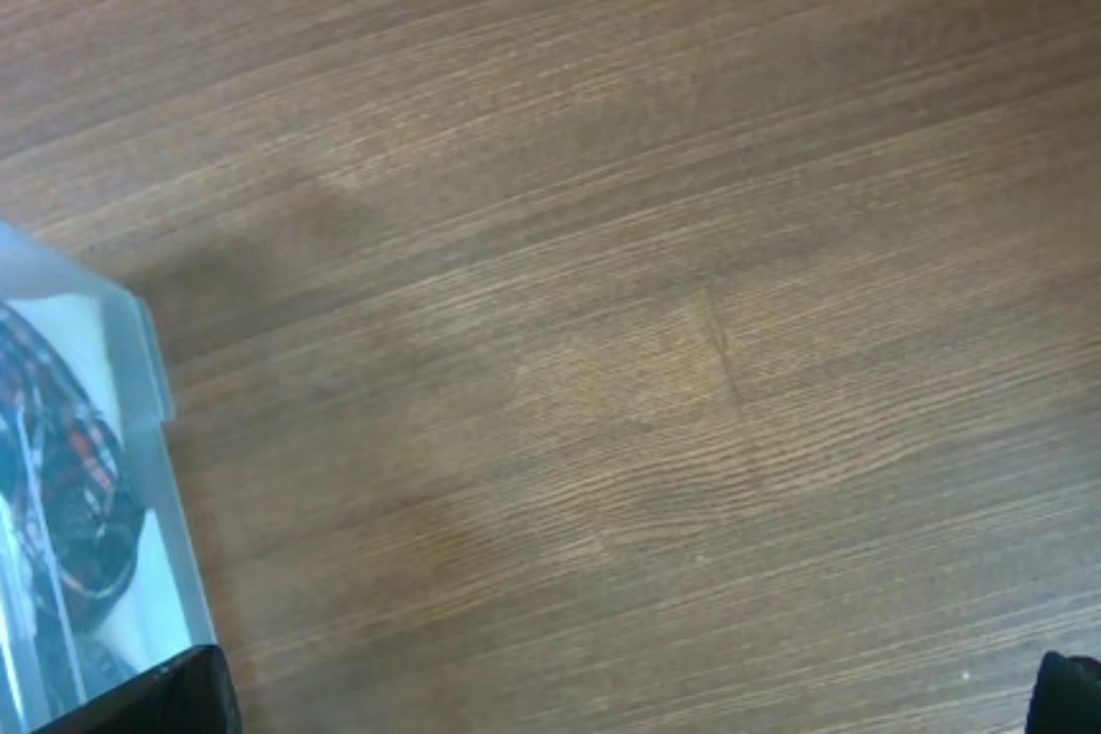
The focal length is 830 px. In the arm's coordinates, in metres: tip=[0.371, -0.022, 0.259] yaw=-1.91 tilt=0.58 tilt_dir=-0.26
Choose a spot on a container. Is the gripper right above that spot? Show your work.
Container: at (62, 648)
Spot straight below the gripper: (686, 559)
Error right in the picture ≈ -0.211 m
Error up in the picture ≈ -0.028 m
Picture right, in the arm's axes = (cos(yaw), sin(yaw)) = (cos(-1.91), sin(-1.91)) = (-0.333, -0.943)
Picture up, in the arm's axes = (-sin(yaw), cos(yaw)) = (0.943, -0.333)
Move = error right * picture right + error up * picture up = -0.211 * (-0.333, -0.943) + (-0.028) * (0.943, -0.333) = (0.044, 0.208) m
Target = tip + move = (0.371, -0.022) + (0.044, 0.208) = (0.415, 0.186) m
Length of the move = sqrt(0.044^2 + 0.208^2) = 0.213 m
Lined up (within 0.02 m)? 0.213 >= 0.02, so no
